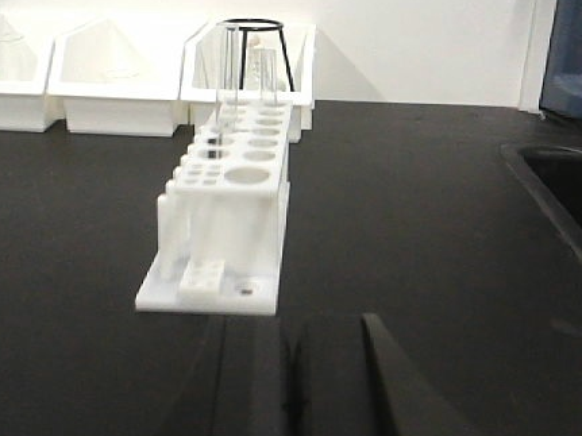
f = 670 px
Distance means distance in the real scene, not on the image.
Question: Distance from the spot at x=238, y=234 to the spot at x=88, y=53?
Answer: 20.5 in

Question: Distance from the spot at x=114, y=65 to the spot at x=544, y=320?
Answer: 28.6 in

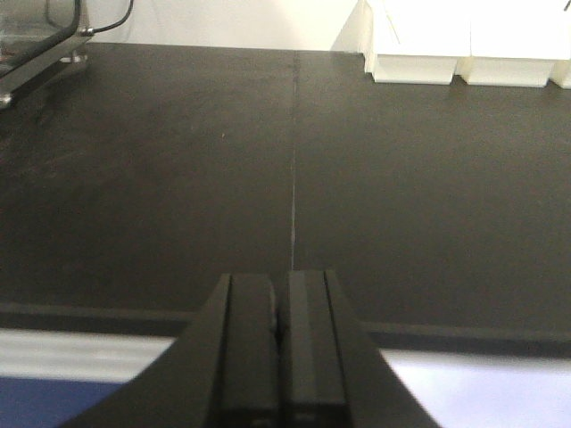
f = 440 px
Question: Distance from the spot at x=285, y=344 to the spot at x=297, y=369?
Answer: 0.3 in

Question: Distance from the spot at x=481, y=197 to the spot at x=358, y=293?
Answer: 8.0 in

